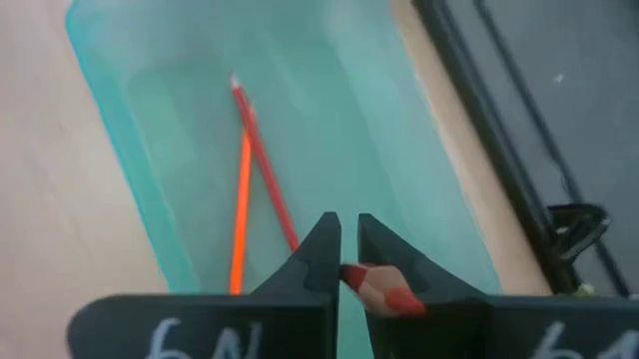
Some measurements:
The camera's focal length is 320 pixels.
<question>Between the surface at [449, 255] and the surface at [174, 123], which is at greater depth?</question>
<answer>Looks like the surface at [449, 255].</answer>
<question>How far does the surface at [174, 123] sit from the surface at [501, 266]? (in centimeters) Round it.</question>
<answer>Straight line: 31 cm.</answer>
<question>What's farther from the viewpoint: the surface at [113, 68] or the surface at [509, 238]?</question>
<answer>The surface at [509, 238] is more distant.</answer>
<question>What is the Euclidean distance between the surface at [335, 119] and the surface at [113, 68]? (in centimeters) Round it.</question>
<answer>Around 17 cm, point to point.</answer>
